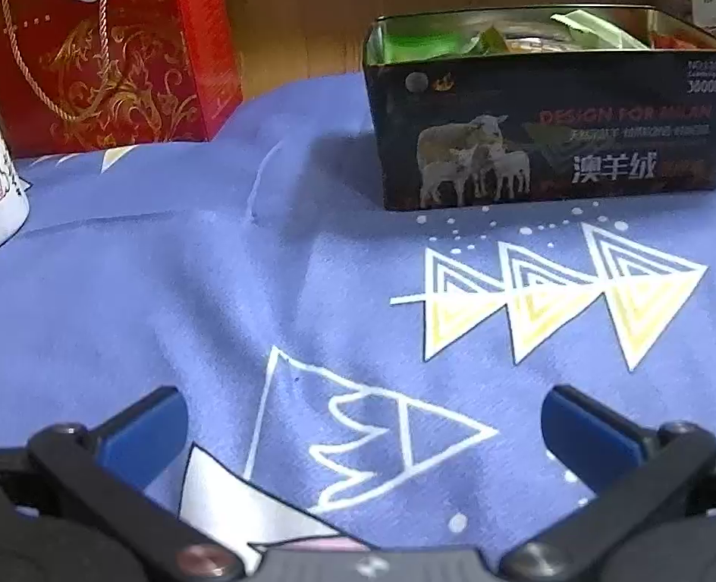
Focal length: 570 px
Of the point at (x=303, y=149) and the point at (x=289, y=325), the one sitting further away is the point at (x=303, y=149).
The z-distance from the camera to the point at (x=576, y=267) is 23.9 centimetres.
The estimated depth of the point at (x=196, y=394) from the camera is 21.3 centimetres.
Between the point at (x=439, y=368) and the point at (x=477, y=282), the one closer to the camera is the point at (x=439, y=368).
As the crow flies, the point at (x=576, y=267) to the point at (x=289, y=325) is 12.9 centimetres.
